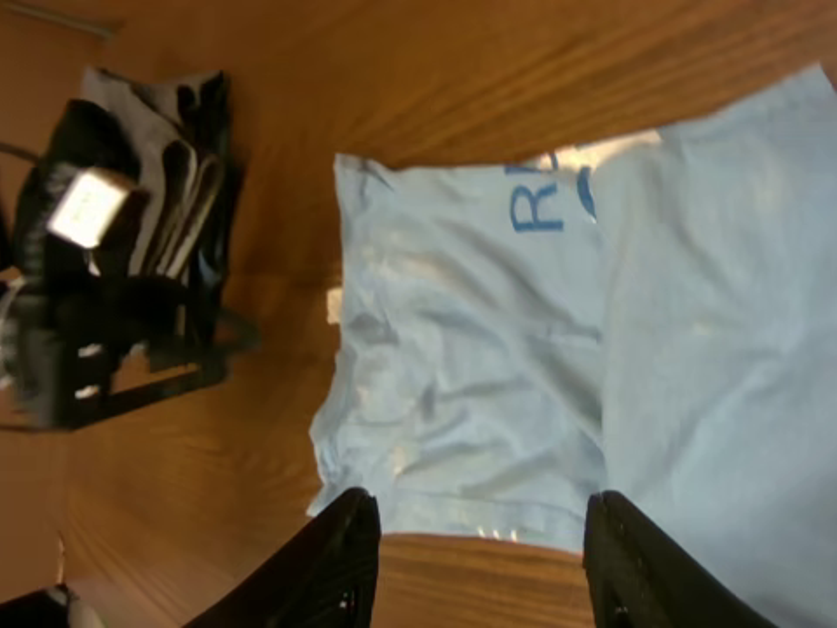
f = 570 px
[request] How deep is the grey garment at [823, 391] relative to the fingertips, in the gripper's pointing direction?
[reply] Looks like 13 centimeters.
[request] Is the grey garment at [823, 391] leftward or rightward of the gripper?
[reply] The answer is right.
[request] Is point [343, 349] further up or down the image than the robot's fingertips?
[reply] In the image, point [343, 349] appears further up.
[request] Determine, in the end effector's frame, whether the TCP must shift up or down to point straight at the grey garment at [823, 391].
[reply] The gripper should go down.
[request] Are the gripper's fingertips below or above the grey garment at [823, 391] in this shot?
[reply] The gripper's fingertips appear below the grey garment at [823, 391] in the shot.
